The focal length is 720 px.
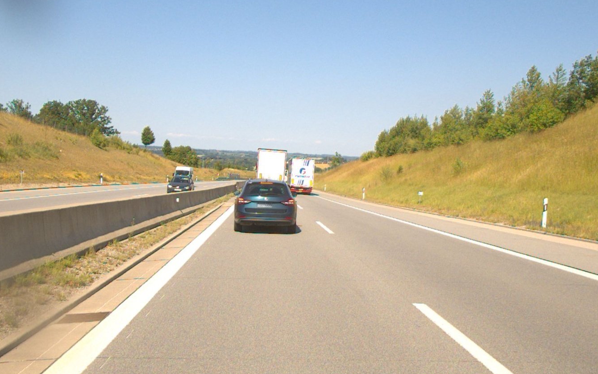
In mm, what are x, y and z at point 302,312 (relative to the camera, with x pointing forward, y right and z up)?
(8329, 44, -1381)

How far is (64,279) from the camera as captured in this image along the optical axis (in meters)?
9.75

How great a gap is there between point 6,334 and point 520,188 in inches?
1388

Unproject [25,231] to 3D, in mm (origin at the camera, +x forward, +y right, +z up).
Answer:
(10006, -3826, -598)

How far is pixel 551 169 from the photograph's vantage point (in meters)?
36.7

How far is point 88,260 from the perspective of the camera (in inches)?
484

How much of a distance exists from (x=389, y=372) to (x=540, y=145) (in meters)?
44.6

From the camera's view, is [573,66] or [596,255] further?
[573,66]

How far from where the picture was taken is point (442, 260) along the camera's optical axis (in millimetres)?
14396

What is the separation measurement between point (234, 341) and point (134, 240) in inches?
386

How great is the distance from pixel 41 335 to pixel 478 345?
4305 mm

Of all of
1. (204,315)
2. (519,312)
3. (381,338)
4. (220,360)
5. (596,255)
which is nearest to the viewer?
(220,360)

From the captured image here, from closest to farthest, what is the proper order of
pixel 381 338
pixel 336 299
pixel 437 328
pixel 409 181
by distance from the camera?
1. pixel 381 338
2. pixel 437 328
3. pixel 336 299
4. pixel 409 181

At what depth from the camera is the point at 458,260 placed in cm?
1436

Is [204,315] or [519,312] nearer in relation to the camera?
[204,315]

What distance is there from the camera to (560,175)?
3509cm

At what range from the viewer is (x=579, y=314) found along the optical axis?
8648mm

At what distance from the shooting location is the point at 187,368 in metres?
5.85

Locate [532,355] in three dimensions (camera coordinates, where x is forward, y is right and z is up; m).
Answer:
(6.52, 2.09, -1.44)

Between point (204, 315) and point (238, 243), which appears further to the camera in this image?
point (238, 243)

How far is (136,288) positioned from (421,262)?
6007 mm

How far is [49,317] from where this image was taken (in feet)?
25.6

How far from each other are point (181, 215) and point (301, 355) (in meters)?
20.2
